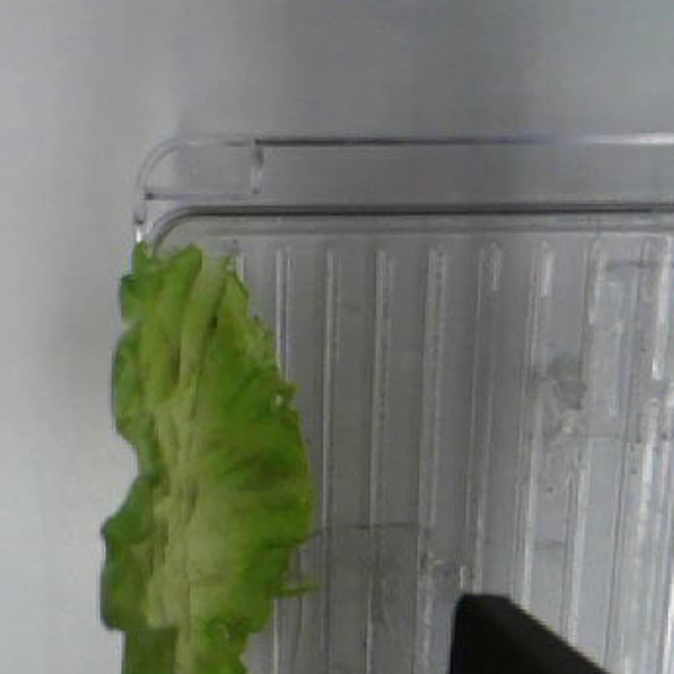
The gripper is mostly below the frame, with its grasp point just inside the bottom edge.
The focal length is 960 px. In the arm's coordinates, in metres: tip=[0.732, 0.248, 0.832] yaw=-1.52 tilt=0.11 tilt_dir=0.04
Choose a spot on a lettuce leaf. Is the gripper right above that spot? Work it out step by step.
Lettuce leaf: pixel (212, 518)
Where the gripper would land: (191, 487)
Gap right in the picture ~ 0.004 m
Gap up in the picture ~ -0.011 m
Picture right, in the arm's axes = (cos(yaw), sin(yaw)) = (cos(-1.52), sin(-1.52)) = (0.051, -0.999)
Picture up, in the arm's axes = (-sin(yaw), cos(yaw)) = (0.999, 0.051)
Move = gap right * picture right + gap up * picture up = 0.004 * (0.051, -0.999) + (-0.011) * (0.999, 0.051) = (-0.011, -0.005) m
New position = tip + move = (0.732, 0.248) + (-0.011, -0.005) = (0.721, 0.243) m
Length of the move = sqrt((-0.011)**2 + (-0.005)**2) = 0.012 m
Lined up (within 0.02 m)? 0.012 < 0.02, so yes
